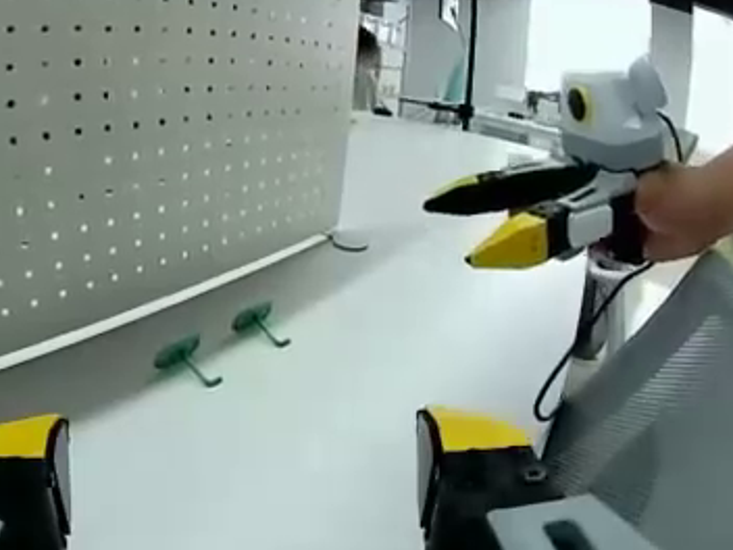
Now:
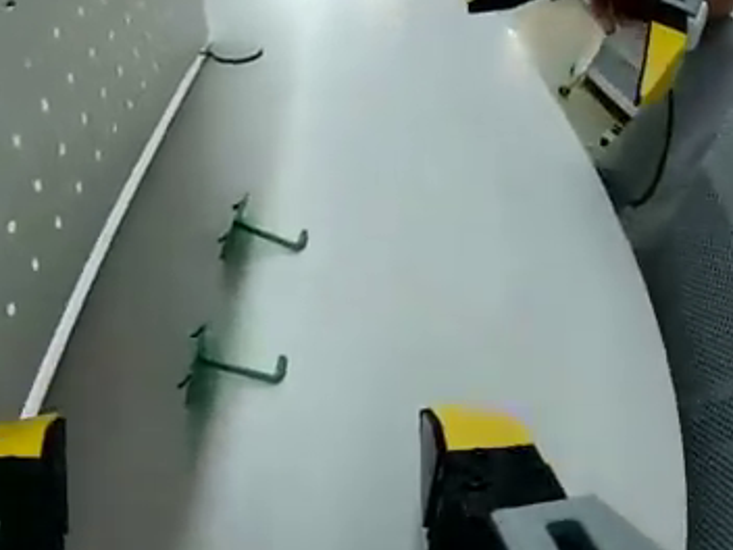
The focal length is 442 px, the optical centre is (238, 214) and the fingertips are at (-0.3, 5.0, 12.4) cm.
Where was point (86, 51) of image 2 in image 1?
[222, 191]
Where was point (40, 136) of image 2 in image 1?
[151, 223]
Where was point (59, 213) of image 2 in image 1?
[143, 265]
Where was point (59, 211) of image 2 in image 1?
[143, 264]
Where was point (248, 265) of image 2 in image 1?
[245, 340]
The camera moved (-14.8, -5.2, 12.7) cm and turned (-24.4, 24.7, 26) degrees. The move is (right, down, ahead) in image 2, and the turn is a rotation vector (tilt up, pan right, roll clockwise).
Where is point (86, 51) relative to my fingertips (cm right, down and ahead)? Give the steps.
In image 1: (222, 191)
Lens distortion: too large to triangulate
Estimated depth: about 21.5 cm
Right of the camera: about -8.1 cm
Down from the camera: about -8.7 cm
From the fingertips = (right, down, depth) - fingertips = (-8.1, -8.7, 21.5) - (-0.3, 5.0, 12.4) = (-7.8, -13.7, 9.1) cm
If I closed now, would that point be between the fingertips? no
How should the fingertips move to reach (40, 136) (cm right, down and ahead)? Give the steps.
In image 1: (151, 223)
Lens distortion: too large to triangulate
Estimated depth: about 18.7 cm
Right of the camera: about -9.1 cm
Down from the camera: about -3.6 cm
From the fingertips = (right, down, depth) - fingertips = (-9.1, -3.6, 18.7) - (-0.3, 5.0, 12.4) = (-8.8, -8.6, 6.3) cm
If I closed now, would that point be between the fingertips? no
